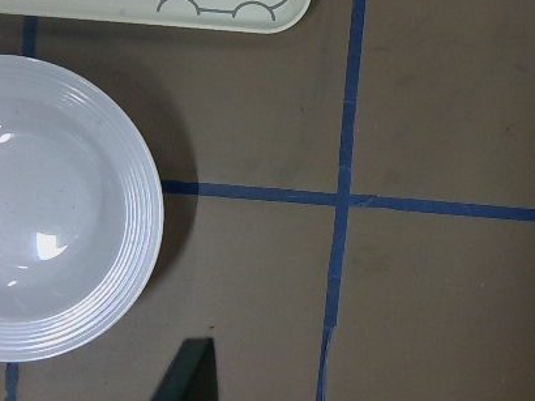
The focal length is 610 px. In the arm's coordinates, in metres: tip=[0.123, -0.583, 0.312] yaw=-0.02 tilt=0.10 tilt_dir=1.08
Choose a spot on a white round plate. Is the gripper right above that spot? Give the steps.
White round plate: pixel (50, 213)
Spot straight below the gripper: (350, 195)
Error right in the image ≈ -0.229 m
Error up in the image ≈ -0.007 m
Image right, in the arm's axes = (cos(yaw), sin(yaw)) = (cos(-0.02), sin(-0.02)) = (1.000, -0.020)
Image up, in the arm's axes = (-sin(yaw), cos(yaw)) = (0.020, 1.000)
Move = error right × image right + error up × image up = -0.229 × (1.000, -0.020) + (-0.007) × (0.020, 1.000) = (-0.229, -0.002) m
Goal = tip + move = (0.123, -0.583) + (-0.229, -0.002) = (-0.106, -0.585) m
Length of the move = √((-0.229)² + (-0.002)²) = 0.229 m
Lined up (within 0.02 m)? 0.229 ≥ 0.02, so no
